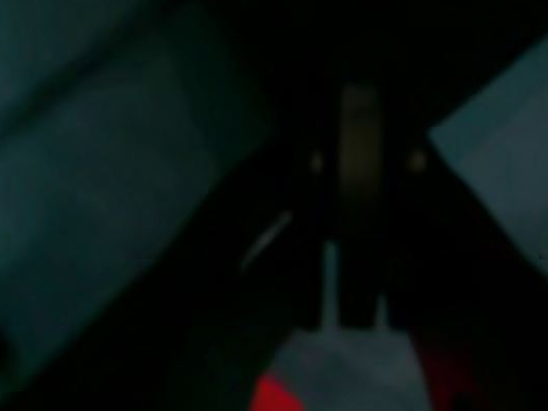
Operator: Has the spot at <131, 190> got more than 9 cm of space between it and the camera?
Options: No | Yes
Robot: Yes
